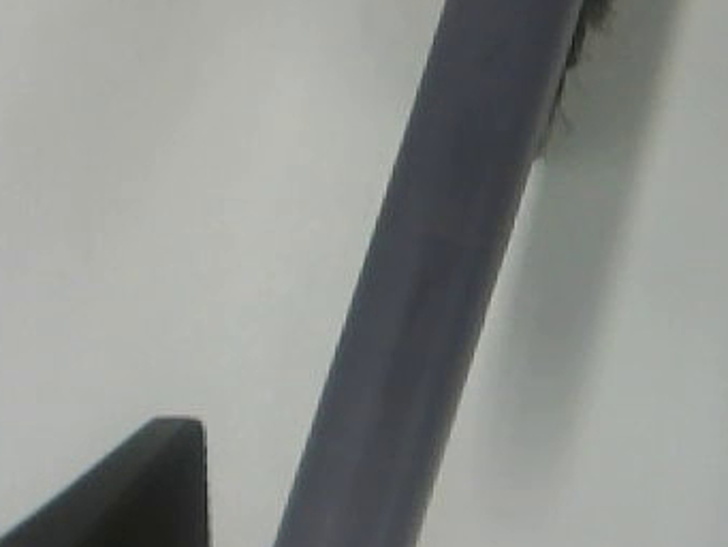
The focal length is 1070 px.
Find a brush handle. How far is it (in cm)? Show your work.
Position in the image: (496, 58)
Opposite edges: (380, 212), (502, 250)
Span in the image = √((502 - 380)² + (250 - 212)²) = 128 px
Physical span ≈ 2.6 cm
Distance = focal length × physical span / span in the image = 1070 × 2.6 / 128 = 21.7 cm
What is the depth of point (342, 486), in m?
0.214
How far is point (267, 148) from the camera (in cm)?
35.5
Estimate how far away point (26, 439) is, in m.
0.369
